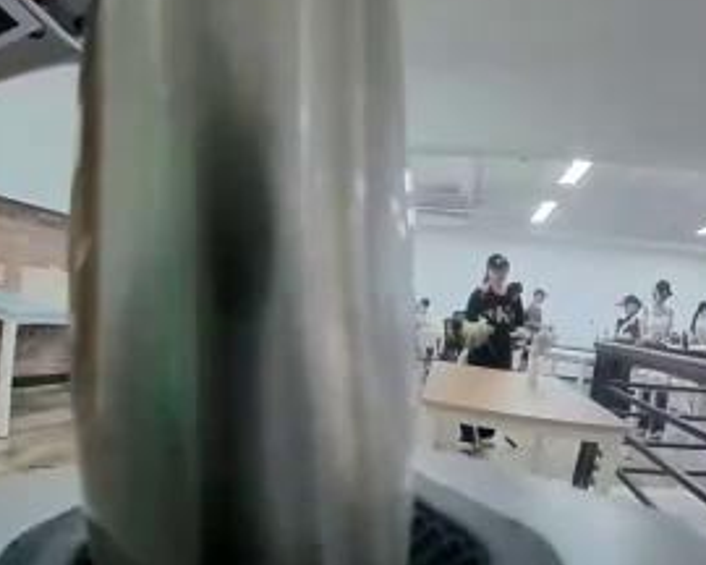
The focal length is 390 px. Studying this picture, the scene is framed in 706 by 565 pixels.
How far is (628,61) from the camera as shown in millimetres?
2268

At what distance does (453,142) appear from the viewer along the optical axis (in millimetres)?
2611

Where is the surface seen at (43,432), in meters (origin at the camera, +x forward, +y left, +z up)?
(1.929, 1.874, -0.989)

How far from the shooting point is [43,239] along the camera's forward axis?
2.50 m

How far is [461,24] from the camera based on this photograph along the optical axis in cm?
253.5

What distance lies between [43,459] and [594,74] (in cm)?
415.2

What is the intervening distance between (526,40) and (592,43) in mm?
462

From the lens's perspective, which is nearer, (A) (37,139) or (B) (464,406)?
(B) (464,406)

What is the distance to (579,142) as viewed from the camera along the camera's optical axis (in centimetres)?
240.4

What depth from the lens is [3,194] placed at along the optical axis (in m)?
2.13

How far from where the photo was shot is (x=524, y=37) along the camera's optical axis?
95.88 inches

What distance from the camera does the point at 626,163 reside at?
2348 mm

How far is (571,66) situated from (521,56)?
1.143 ft

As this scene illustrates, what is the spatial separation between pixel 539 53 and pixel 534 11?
1.104 feet

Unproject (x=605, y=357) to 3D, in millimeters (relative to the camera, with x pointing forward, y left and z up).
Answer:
(2175, -1477, -445)

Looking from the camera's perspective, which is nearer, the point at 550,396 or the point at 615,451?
the point at 615,451

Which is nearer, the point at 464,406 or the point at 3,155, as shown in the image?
the point at 464,406
